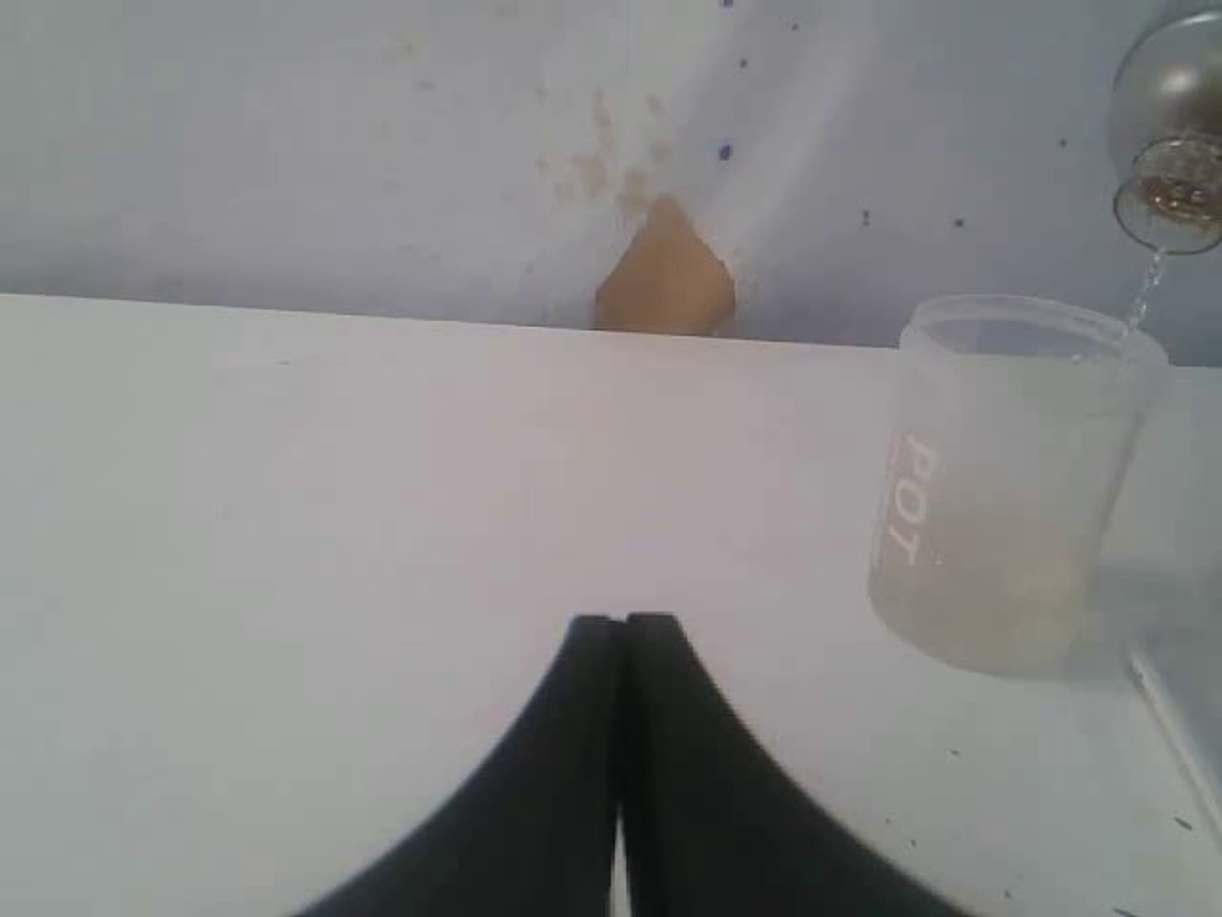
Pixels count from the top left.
The real-world length of the frosted plastic cup near column 1028, row 392 comes to approximately 152 millimeters.
Along the camera's viewing axis, the frosted plastic cup near column 1028, row 392 is 332 millimeters out.
